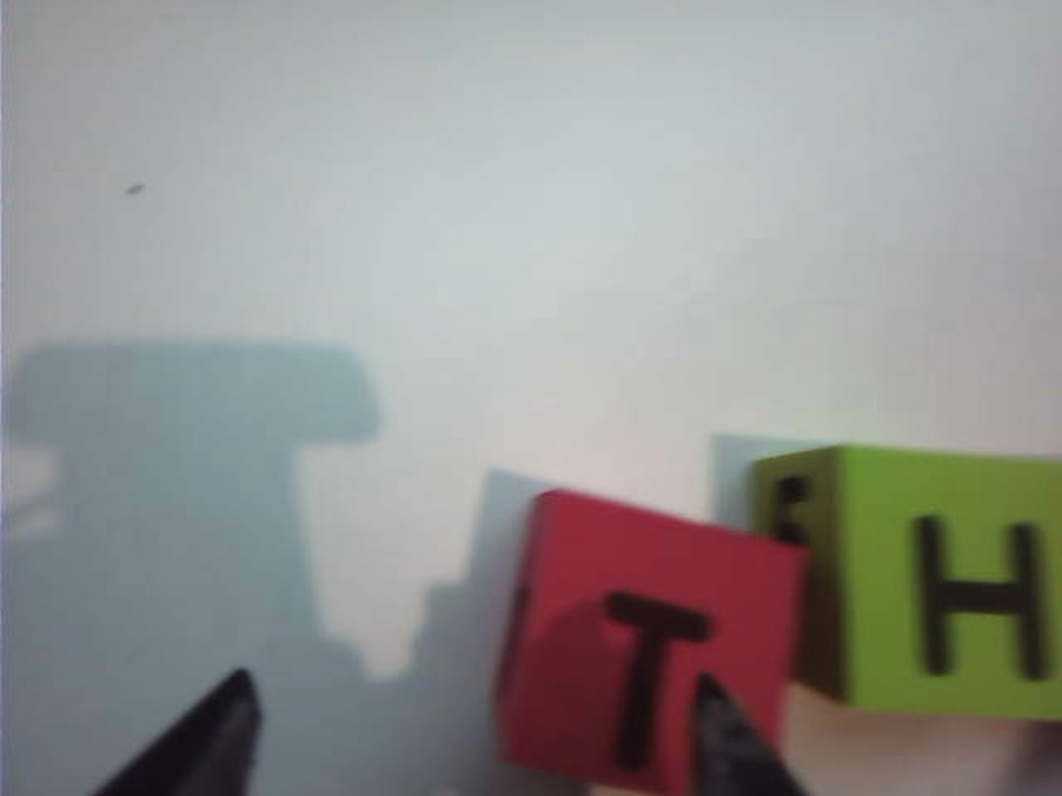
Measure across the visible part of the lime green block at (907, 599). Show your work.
Real span ≈ 4.9 cm
Endpoints: (903, 710), (914, 451)
Apparent span = √((914 − 903)² + (710 − 451)²) = 259 px
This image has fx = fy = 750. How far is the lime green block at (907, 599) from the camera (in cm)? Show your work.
Distance = focal length × real span / apparent span = 750 × 4.9 / 259 = 14.2 cm
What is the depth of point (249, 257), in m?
0.19
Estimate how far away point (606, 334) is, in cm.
20.0
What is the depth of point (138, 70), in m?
0.20
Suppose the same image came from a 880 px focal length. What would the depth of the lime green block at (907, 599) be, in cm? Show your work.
Distance = focal length × real span / apparent span = 880 × 4.9 / 259 = 16.6 cm
